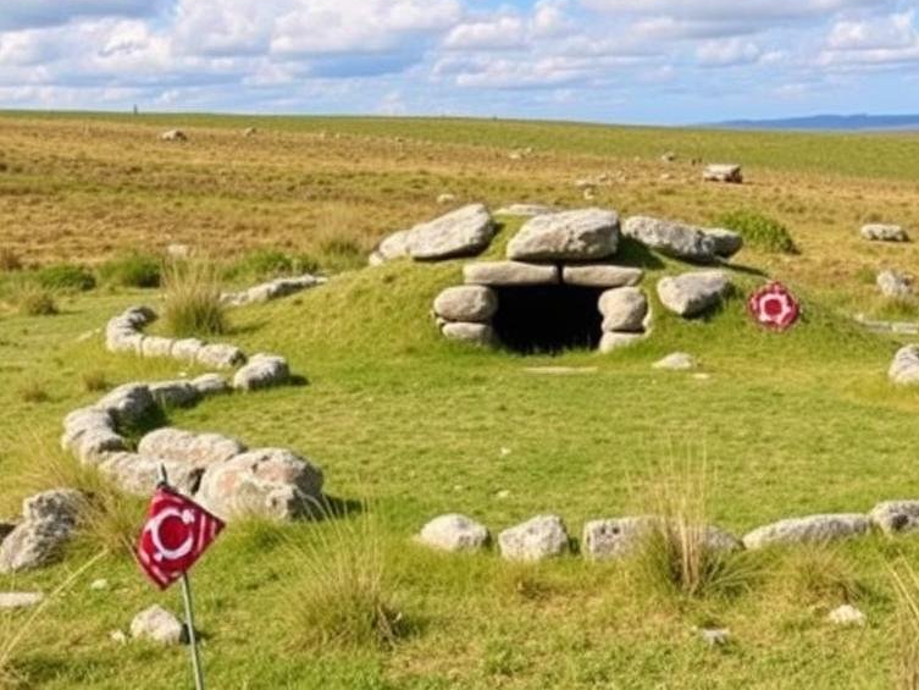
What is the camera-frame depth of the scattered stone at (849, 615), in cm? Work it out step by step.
Opposite edges: (826, 617), (867, 617)
Real size across the view ≈ 21.5 cm
Apparent size = 867 − 826 = 41 px
Focal length ≈ 1410 px
Depth = focal length × real size ÷ apparent size = 1410 × 21.5 ÷ 41 = 739.4 cm
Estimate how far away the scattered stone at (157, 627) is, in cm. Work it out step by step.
Opposite edges: (129, 622), (185, 631)
Real size across the view ≈ 30.1 cm
Apparent size = √((185 − 129)² + (631 − 622)²) = 57 px
Depth = focal length × real size ÷ apparent size = 1410 × 30.1 ÷ 57 = 744.6 cm
